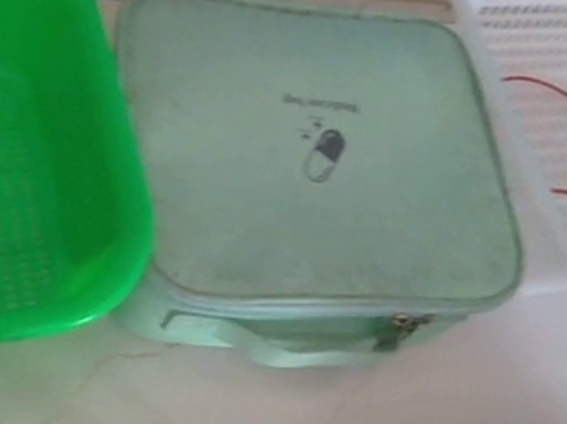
* **distance from the point at (112, 300) to the point at (37, 70) (metres):** 0.200
* **Euclidean distance the point at (192, 156) to the point at (405, 167) (metres):** 0.140
* **camera-to-point at (267, 410) distance (metres):** 0.457
* **sensor-to-point at (37, 70) distance (metres):** 0.473
* **the point at (112, 300) distance from lens (metres):** 0.354
* **the point at (401, 269) distance to camera (metres):** 0.435
* **farther target (the point at (500, 395), the point at (192, 156)):** point at (500, 395)
